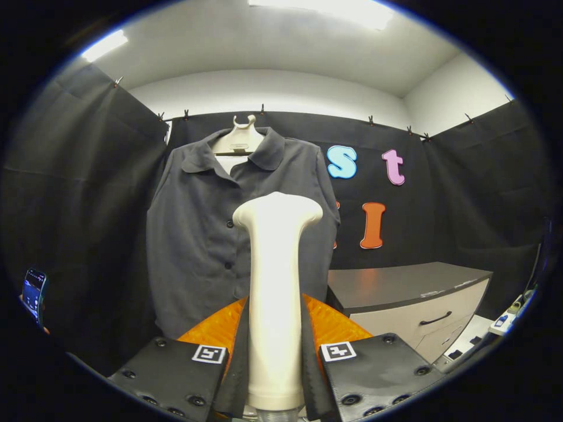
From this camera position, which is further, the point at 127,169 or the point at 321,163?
the point at 127,169

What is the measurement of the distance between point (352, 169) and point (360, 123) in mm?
508

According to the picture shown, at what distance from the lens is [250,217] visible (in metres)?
0.164

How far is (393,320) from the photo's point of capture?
28.4cm

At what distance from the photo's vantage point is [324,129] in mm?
1226

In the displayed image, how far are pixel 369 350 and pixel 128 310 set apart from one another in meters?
1.113

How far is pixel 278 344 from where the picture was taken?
0.257 feet

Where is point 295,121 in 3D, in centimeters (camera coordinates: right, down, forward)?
(10.1, -72.8, 122.6)

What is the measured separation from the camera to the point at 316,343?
0.073 metres

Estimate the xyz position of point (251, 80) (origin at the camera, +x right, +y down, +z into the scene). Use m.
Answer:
(-0.343, -1.802, 1.768)

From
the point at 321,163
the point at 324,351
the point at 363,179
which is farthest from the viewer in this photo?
the point at 363,179

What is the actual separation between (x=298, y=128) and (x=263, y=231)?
1.268 m

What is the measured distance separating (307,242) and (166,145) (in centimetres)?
141.1

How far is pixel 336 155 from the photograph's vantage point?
118.5cm

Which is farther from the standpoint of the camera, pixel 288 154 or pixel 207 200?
pixel 288 154

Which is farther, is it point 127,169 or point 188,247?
point 127,169

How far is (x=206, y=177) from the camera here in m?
0.418

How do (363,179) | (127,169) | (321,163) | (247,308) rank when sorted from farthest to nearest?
(363,179) > (127,169) > (321,163) > (247,308)

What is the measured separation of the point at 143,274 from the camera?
2.698ft

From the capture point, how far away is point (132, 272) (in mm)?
739

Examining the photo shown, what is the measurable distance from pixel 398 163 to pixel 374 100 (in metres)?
1.475

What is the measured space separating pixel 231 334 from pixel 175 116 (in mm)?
1839

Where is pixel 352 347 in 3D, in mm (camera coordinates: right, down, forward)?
(32, 69, 60)
